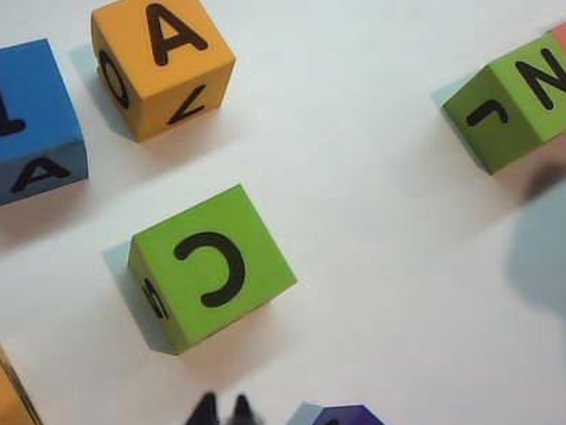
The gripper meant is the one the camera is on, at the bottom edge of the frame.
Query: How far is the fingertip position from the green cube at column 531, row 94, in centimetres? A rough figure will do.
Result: 29 centimetres from the fingertips.
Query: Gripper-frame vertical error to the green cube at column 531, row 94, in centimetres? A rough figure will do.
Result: It's 5 centimetres down.
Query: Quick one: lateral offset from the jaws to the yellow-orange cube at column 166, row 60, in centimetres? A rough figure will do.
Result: 5 centimetres to the left or so.
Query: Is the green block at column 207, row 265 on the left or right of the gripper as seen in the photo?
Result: Going by the photo, left.
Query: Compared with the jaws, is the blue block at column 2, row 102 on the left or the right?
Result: Left, no doubt.
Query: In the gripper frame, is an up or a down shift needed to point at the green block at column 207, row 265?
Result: Go down.
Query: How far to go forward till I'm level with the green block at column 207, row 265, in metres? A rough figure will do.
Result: 0.14 metres in the pointing direction.
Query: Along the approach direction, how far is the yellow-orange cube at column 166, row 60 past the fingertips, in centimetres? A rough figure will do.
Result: About 21 centimetres along the axis.
